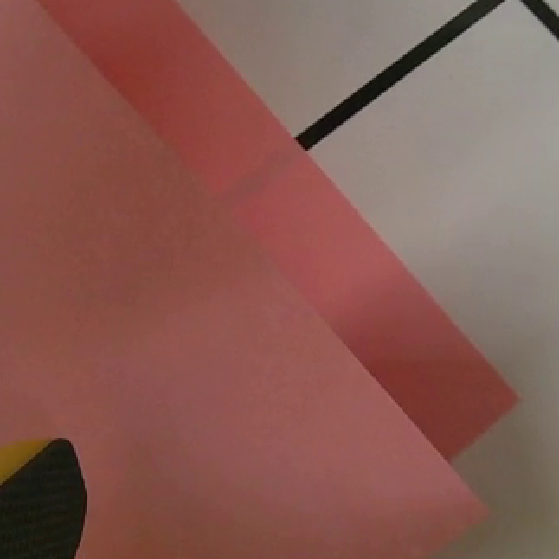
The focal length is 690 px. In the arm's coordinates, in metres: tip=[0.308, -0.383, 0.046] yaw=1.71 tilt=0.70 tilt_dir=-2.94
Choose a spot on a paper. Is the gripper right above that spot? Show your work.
Paper: pixel (21, 263)
Where the gripper would land: (361, 452)
Offset right in the image ≈ -0.071 m
Offset up in the image ≈ 0.036 m
Image right, in the arm's axes = (cos(yaw), sin(yaw)) = (cos(1.71), sin(1.71)) = (-0.139, 0.990)
Image up, in the arm's axes = (-sin(yaw), cos(yaw)) = (-0.990, -0.139)
Move = offset right × image right + offset up × image up = -0.071 × (-0.139, 0.990) + 0.036 × (-0.990, -0.139) = (-0.026, -0.075) m
Goal = tip + move = (0.308, -0.383) + (-0.026, -0.075) = (0.282, -0.458) m
Length of the move = √((-0.026)² + (-0.075)²) = 0.079 m
Lined up (within 0.02 m)? 0.079 ≥ 0.02, so no
